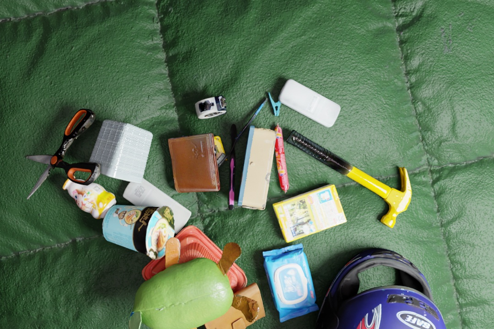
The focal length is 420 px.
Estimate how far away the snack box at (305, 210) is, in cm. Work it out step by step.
Edges: (278, 223), (340, 202)
Actual size ≈ 14.2 cm
Size in the image = √((340 - 278)² + (223 - 202)²) = 65 px
Depth = focal length × actual size / size in the image = 420 × 14.2 / 65 = 91.8 cm
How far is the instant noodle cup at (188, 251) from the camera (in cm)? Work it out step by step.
Edges: (142, 269), (246, 283)
Actual size ≈ 22.2 cm
Size in the image = √((246 - 142)² + (283 - 269)²) = 105 px
Depth = focal length × actual size / size in the image = 420 × 22.2 / 105 = 88.8 cm
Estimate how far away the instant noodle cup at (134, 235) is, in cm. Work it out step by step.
Edges: (102, 232), (175, 232)
Actual size ≈ 14.8 cm
Size in the image = 175 - 102 = 73 px
Depth = focal length × actual size / size in the image = 420 × 14.8 / 73 = 85.2 cm
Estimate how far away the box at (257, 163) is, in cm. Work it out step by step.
Edges: (264, 128), (251, 209)
Actual size ≈ 17.2 cm
Size in the image = √((264 - 251)² + (209 - 128)²) = 82 px
Depth = focal length × actual size / size in the image = 420 × 17.2 / 82 = 88.1 cm
